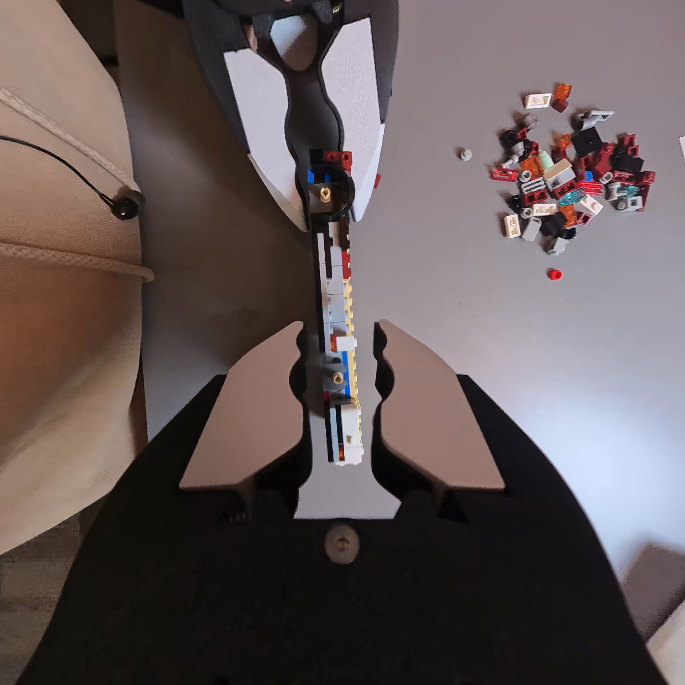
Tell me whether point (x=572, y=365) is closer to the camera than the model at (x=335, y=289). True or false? False
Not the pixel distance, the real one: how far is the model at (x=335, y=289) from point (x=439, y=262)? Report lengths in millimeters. 106 mm
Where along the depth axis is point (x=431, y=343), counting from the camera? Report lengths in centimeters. 22.7 cm
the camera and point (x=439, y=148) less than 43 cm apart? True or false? True
